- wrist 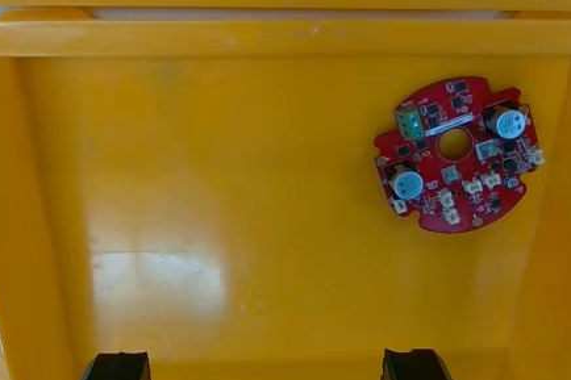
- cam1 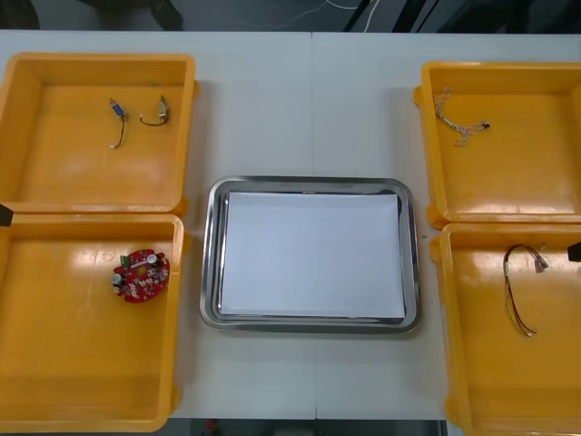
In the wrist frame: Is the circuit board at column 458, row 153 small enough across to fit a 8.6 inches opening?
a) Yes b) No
a

